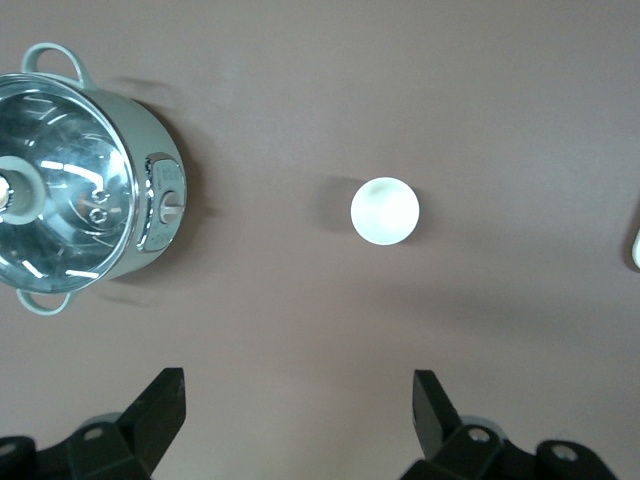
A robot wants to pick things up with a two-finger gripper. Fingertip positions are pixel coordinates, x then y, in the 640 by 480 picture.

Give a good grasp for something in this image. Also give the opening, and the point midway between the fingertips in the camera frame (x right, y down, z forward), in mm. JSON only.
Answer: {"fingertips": [[351, 225], [415, 190]], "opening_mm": 90, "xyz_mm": [74, -44, 481]}

